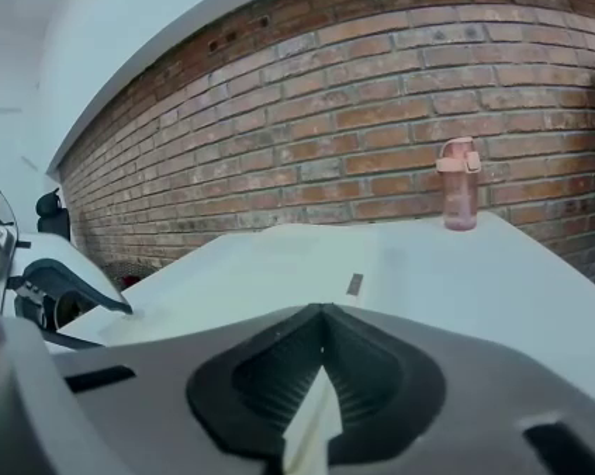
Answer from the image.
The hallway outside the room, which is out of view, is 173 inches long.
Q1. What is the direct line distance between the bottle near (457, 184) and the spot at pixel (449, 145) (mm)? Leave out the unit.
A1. 80

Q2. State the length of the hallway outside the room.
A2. 173 inches

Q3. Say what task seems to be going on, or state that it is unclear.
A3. Unclear; the gripper is just facing a table

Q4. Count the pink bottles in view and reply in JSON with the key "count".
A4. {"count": 1}

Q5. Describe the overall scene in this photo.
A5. A wide-angle view from a gripper looks across a white table set against a brick wall. A translucent pink bottle stands on the right side of the table, and a small dark rectangular piece lies near the middle. At the left are what look like parts of office chairs, with a white wall behind.

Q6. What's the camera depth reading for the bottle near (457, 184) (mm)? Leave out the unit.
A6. 330

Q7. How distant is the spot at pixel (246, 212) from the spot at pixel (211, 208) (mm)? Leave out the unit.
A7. 147

